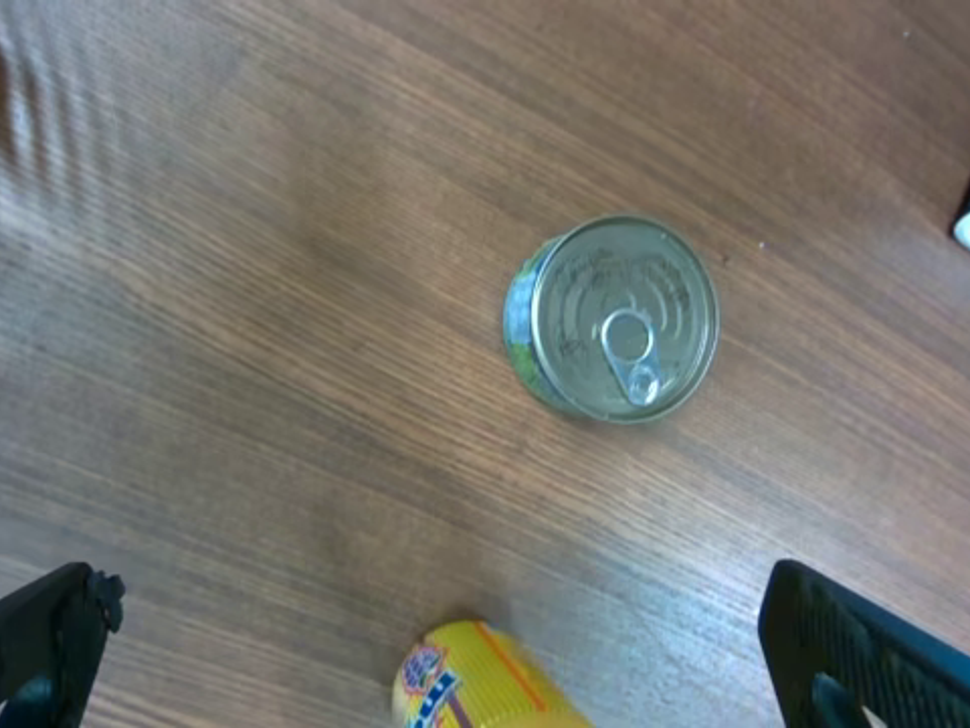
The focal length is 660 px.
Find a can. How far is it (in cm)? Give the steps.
Position in the image: (611, 296)
Opposite edges: (504, 318), (718, 318)
Size in the image = 718 - 504 = 214 px
True size ≈ 8.0 cm
Distance from the camera = focal length * true size / size in the image = 660 * 8.0 / 214 = 24.7 cm
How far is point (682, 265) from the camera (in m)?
0.244
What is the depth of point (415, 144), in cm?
25.3
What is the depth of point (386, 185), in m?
0.250
